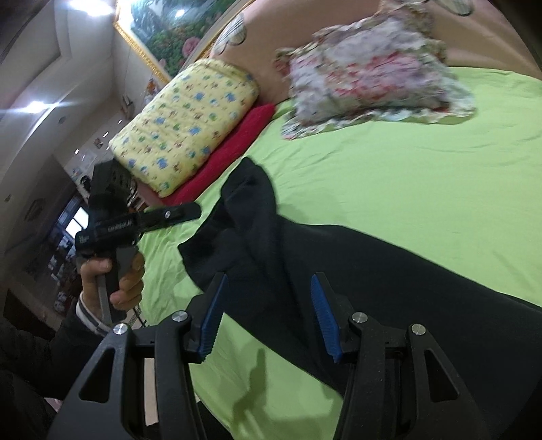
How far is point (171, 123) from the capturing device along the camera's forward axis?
542 millimetres

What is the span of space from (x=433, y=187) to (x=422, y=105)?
0.20m

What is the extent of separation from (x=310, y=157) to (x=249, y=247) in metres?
0.21

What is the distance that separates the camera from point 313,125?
45.3cm

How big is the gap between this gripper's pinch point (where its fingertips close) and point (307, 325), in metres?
0.08

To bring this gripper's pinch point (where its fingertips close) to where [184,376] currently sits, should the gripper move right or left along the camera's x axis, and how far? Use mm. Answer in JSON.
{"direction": "left", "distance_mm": 27}

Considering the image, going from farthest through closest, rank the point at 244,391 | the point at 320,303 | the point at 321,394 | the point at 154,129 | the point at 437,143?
the point at 154,129 > the point at 437,143 > the point at 244,391 > the point at 321,394 > the point at 320,303

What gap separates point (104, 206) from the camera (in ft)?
0.61

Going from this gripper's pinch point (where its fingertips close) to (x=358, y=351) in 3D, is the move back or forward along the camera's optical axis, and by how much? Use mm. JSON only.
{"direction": "back", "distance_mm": 72}

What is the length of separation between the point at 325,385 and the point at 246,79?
0.79 m

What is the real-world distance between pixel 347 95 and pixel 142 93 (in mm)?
2151

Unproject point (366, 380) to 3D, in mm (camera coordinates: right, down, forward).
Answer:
(29, 47, 44)

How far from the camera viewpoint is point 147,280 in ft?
1.43

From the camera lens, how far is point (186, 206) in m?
0.22

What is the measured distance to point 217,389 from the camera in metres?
0.18

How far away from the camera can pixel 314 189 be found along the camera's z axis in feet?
1.04

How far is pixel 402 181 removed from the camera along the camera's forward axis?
0.738 feet

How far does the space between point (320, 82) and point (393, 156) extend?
0.840ft

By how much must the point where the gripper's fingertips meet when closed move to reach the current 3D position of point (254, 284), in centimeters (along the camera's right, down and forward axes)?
(-1.9, 4.0, 12.3)

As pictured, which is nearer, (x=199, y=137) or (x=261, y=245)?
(x=261, y=245)

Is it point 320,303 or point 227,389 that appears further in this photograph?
point 227,389

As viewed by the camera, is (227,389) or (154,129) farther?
(154,129)

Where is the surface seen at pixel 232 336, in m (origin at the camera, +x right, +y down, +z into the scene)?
(-0.044, 0.136, 0.223)

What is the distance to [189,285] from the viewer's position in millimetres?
328

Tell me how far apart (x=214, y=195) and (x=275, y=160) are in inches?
6.90

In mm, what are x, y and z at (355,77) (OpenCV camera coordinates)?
(172, -289, 309)

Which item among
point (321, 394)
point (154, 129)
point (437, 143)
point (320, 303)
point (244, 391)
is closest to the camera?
point (320, 303)
